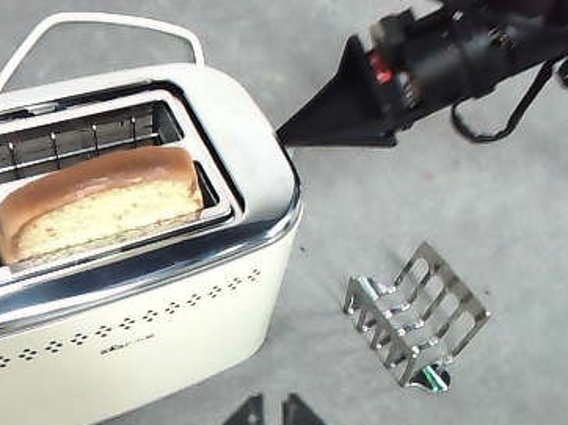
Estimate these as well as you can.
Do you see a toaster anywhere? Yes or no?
Yes

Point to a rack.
[415, 311]

